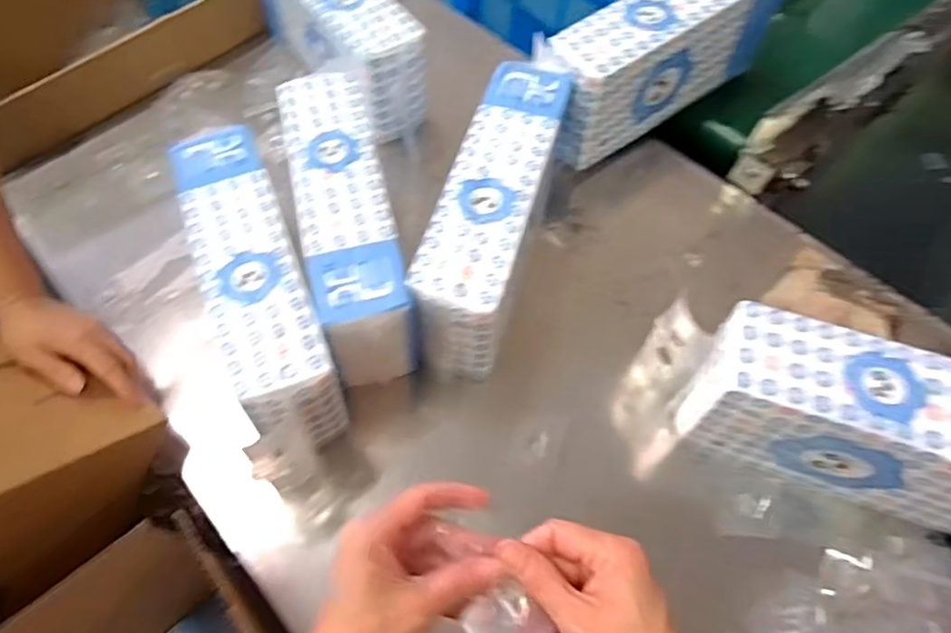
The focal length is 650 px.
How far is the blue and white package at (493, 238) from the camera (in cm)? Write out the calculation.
Edge pixels: (526, 62), (435, 375)
True span ≈ 37.0 cm
Apparent span = sqrt((526 - 435)^2 + (375 - 62)^2) = 326 px
Depth = focal length * true span / apparent span = 650 * 37.0 / 326 = 73.8 cm
